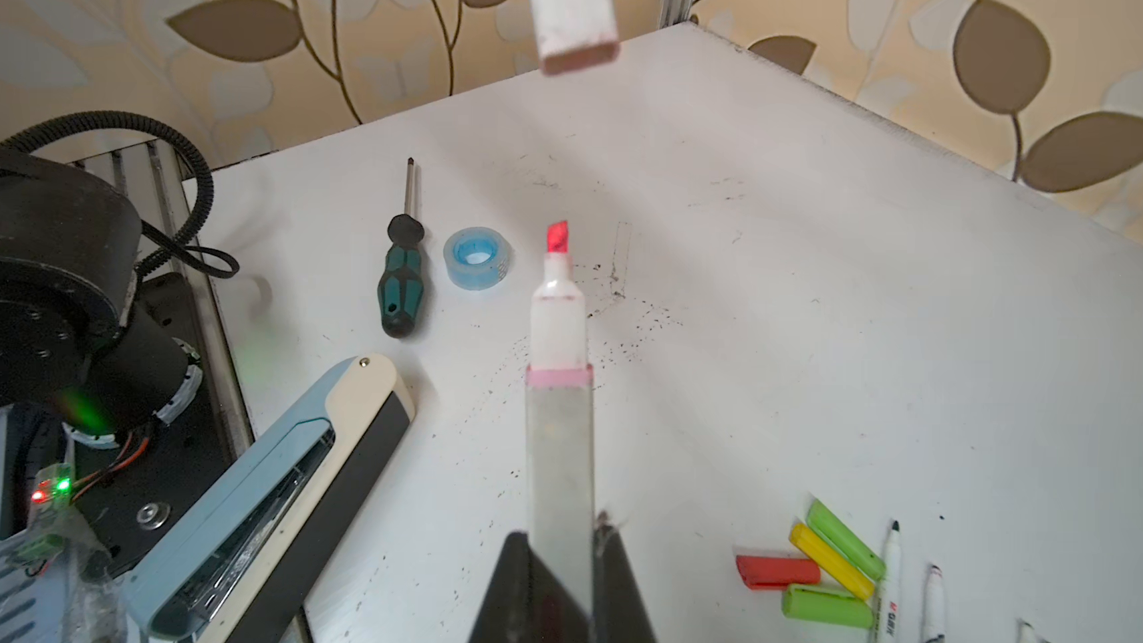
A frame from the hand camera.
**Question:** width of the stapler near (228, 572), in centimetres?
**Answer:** Approx. 6.7 centimetres

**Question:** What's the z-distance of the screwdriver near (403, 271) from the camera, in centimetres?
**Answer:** Approx. 32.8 centimetres

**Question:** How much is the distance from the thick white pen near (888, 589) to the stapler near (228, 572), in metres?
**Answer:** Approx. 0.330 metres

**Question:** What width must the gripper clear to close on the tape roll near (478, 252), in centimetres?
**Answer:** Approx. 5.1 centimetres

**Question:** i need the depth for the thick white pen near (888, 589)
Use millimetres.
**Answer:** Approx. 236 millimetres

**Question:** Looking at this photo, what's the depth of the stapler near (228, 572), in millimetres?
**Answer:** Approx. 210 millimetres

